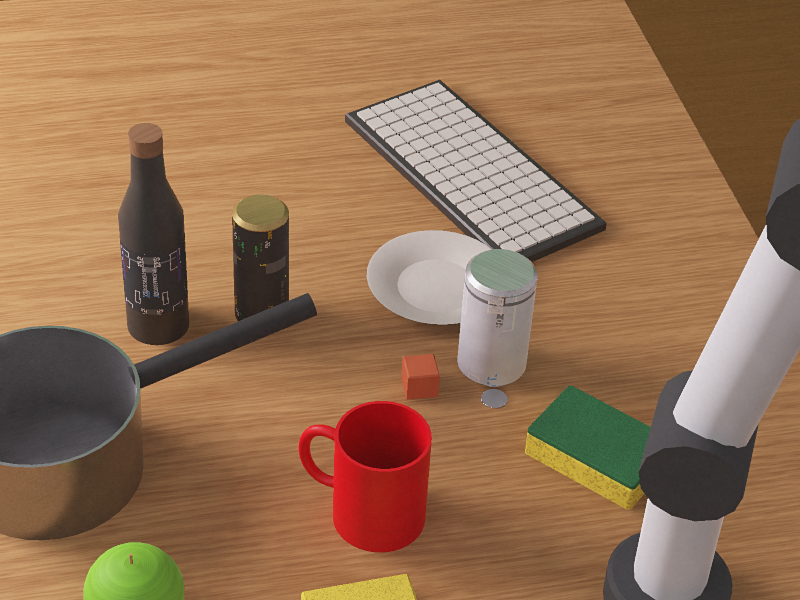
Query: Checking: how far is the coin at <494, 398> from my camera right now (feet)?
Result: Approximately 5.4 ft.
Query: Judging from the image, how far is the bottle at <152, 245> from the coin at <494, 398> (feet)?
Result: Best guess: 1.1 ft.
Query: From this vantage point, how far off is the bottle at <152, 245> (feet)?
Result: The camera is 5.2 ft from the bottle at <152, 245>.
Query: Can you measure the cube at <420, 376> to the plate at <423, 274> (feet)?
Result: I'd say 0.6 ft.
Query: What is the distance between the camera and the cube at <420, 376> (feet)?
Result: It's about 5.3 ft away.
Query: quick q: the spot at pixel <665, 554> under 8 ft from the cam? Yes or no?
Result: yes
